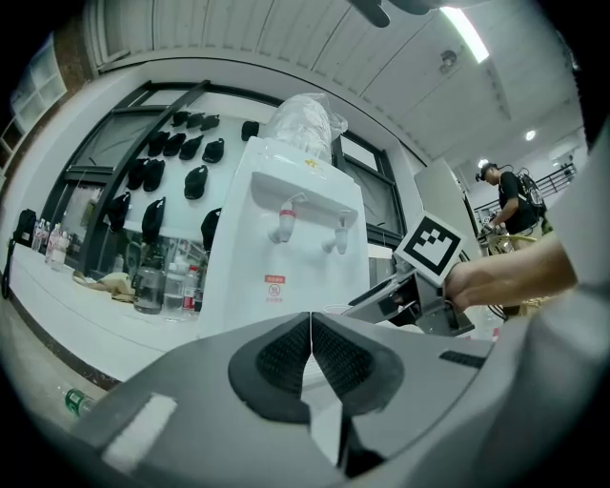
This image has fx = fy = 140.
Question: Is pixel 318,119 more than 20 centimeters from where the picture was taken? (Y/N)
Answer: Y

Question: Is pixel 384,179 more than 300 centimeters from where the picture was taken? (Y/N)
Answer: N

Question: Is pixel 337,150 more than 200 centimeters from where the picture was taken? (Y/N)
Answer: N

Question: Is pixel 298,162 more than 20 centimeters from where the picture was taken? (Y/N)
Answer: Y

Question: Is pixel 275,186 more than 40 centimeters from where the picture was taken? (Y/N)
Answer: N

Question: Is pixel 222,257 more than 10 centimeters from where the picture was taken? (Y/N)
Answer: Y

